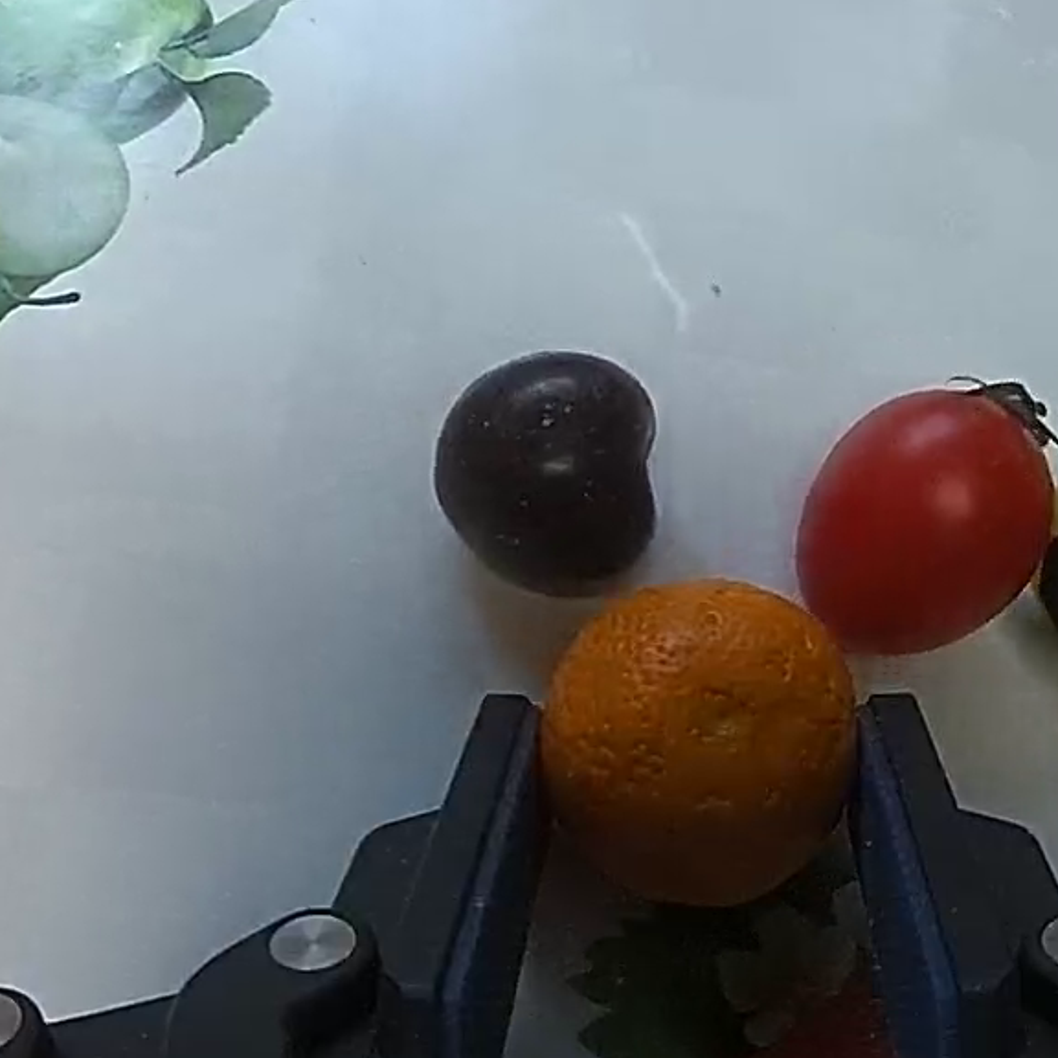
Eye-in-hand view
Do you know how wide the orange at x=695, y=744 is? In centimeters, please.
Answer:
3.1cm
